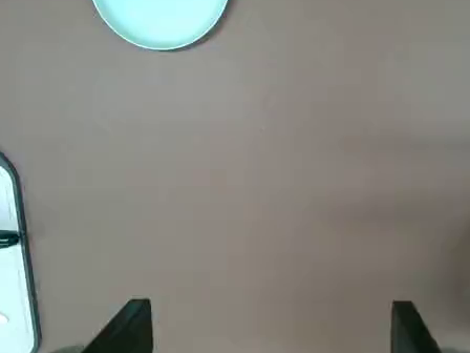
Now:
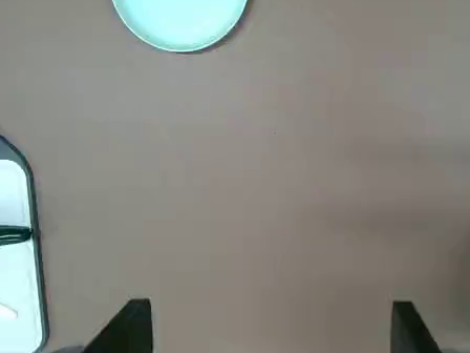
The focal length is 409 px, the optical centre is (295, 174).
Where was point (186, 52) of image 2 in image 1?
[169, 49]
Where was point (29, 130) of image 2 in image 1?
[14, 134]
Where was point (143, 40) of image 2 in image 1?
[125, 39]
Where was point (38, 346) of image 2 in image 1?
[30, 351]
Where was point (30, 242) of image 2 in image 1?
[19, 246]
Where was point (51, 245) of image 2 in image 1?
[41, 249]
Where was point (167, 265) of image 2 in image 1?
[157, 266]
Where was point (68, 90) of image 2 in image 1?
[52, 92]
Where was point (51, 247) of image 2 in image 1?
[41, 251]
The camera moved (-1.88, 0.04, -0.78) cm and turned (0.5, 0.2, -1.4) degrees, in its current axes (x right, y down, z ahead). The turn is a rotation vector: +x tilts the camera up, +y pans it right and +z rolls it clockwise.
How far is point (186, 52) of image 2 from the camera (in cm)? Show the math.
Same point in image 1: (169, 49)
Lens distortion: small
Without the rotation = (169, 49) rotated by (-0.5, -0.2, 1.4) degrees = (171, 50)
Parallax in x = 171 - 186 = -15 px
Pixels from centre = 171 - 295 = -124 px
Depth = (focal length * move right - pixels from centre * move ahead) / parallax = (409 * (-1.88) - (-124) * (-0.78)) / (-15) = (-768.92 - 96.72) / (-15) = -865.64 / (-15) = 57.7 cm
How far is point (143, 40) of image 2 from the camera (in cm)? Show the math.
Same point in image 1: (125, 39)
Lens distortion: small
Without the rotation = (125, 39) rotated by (-0.5, -0.2, 1.4) degrees = (127, 39)
Parallax in x = 127 - 143 = -16 px
Pixels from centre = 127 - 295 = -168 px
Depth = (focal length * move right - pixels from centre * move ahead) / parallax = (409 * (-1.88) - (-168) * (-0.78)) / (-16) = (-768.92 - 131.04) / (-16) = -899.96 / (-16) = 56.2 cm
